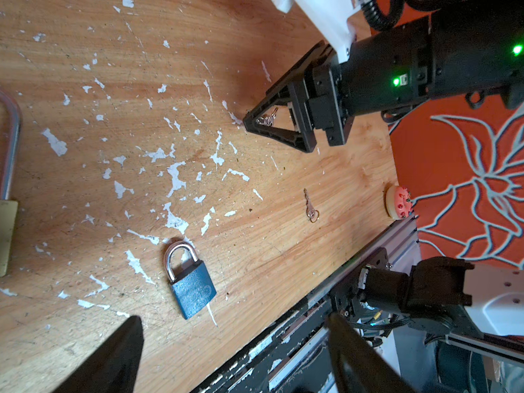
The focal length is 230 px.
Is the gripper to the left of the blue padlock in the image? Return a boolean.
False
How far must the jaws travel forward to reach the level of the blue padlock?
~0.09 metres
